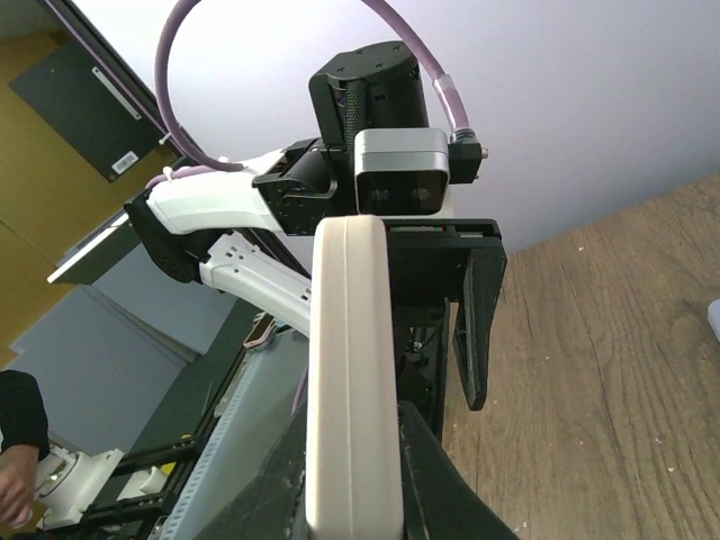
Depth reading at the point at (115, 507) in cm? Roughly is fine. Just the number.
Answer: 82
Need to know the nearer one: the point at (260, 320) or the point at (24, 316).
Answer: point at (260, 320)
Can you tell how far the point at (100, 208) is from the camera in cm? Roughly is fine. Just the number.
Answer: 345
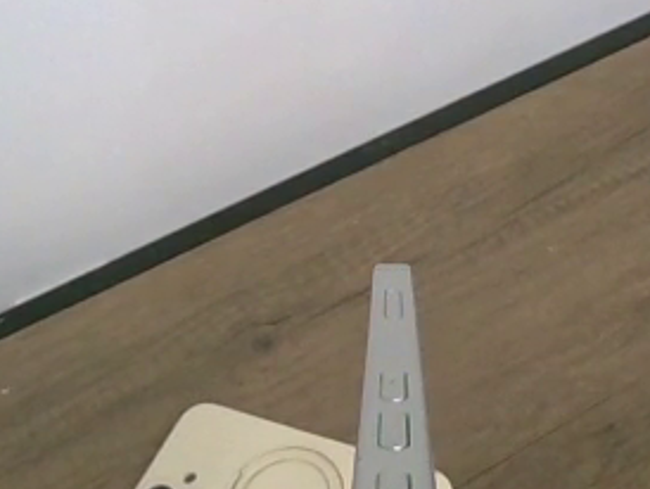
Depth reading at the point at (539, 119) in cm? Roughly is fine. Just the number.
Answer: 59
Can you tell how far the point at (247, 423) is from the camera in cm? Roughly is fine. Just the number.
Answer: 47
